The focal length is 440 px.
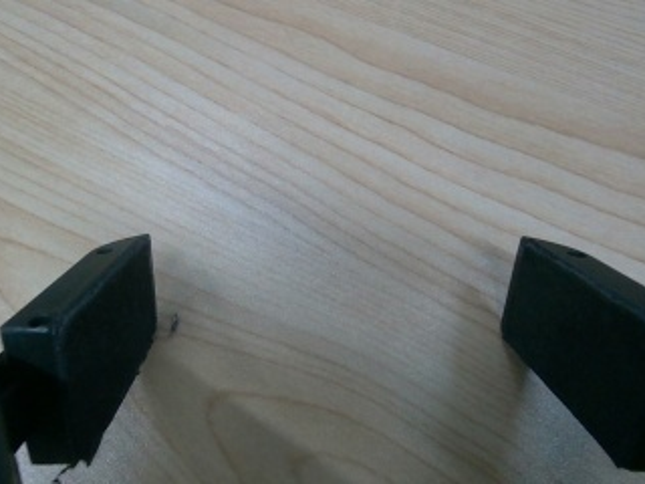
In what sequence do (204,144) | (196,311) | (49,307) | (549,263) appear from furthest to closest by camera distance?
1. (204,144)
2. (196,311)
3. (549,263)
4. (49,307)

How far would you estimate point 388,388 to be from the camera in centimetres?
9.8

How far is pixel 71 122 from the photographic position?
0.410 feet

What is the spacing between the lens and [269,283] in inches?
4.18

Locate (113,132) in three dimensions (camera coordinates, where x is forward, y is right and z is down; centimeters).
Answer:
(12.4, -6.2, -3.3)

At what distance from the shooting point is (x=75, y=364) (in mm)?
61

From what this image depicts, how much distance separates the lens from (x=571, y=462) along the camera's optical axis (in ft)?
0.309

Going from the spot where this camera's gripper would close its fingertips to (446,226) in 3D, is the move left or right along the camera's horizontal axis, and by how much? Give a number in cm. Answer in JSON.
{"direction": "right", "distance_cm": 3.3}

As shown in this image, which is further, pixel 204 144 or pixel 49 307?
pixel 204 144

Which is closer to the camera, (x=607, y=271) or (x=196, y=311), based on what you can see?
(x=607, y=271)

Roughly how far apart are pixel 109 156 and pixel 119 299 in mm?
63

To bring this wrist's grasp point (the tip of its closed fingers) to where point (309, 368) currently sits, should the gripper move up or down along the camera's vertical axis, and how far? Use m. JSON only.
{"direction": "down", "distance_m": 0.020}

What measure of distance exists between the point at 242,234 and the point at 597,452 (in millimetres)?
92

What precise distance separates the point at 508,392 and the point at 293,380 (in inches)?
1.87

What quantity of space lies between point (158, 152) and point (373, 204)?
0.063 metres

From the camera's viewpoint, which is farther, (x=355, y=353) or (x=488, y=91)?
(x=488, y=91)

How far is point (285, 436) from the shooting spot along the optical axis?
0.091 m

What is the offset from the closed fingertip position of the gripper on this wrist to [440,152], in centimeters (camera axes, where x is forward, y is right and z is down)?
(1.6, 3.4, -3.4)

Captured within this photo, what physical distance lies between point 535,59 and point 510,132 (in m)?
0.035

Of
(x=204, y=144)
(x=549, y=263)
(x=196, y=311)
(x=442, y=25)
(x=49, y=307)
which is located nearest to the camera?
(x=49, y=307)

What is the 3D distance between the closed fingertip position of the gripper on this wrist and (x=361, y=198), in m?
0.024

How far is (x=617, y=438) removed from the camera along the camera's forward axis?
0.069 meters

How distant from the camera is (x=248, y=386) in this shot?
95mm

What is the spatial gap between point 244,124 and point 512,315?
87 mm

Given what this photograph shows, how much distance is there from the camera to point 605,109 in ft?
0.461

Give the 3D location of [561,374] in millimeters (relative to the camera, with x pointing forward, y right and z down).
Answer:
(79, 41, 23)

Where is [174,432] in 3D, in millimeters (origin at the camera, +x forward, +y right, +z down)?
(90, -31, 40)
